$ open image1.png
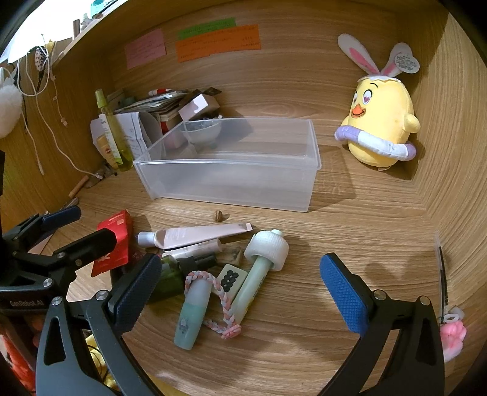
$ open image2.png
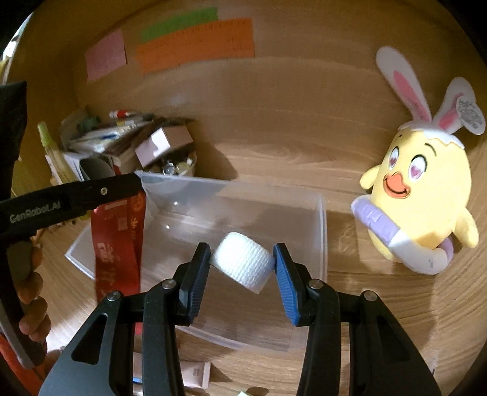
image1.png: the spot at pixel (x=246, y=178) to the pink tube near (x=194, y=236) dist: 93 mm.
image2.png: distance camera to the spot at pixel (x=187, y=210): 272 mm.
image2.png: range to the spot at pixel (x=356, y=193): 290 mm.
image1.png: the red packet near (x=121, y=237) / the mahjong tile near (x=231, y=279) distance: 150 mm.
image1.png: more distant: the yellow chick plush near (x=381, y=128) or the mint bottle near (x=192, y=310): The yellow chick plush.
